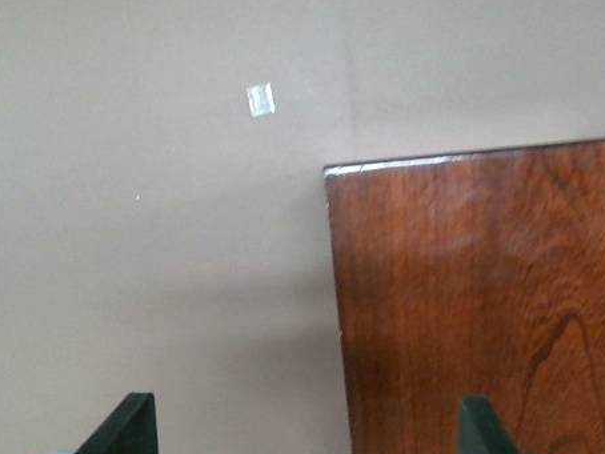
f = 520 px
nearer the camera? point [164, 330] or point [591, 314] Point [591, 314]
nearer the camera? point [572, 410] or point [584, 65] Point [572, 410]
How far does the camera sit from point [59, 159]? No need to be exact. 22 in
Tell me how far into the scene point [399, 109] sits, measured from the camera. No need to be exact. 21 in
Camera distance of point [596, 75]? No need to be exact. 20 in
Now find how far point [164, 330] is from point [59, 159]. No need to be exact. 8 in
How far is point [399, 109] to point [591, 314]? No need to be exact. 11 in
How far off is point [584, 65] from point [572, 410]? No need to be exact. 14 in
